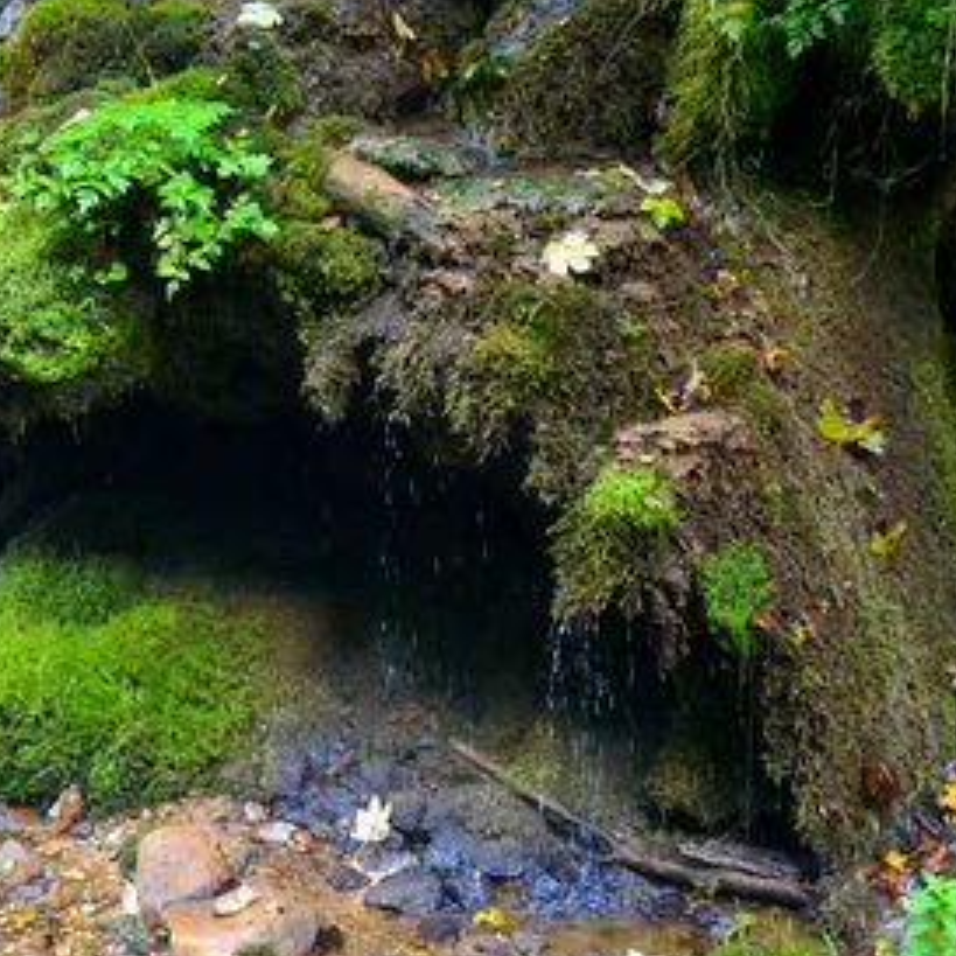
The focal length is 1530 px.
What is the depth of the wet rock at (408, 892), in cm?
468.0
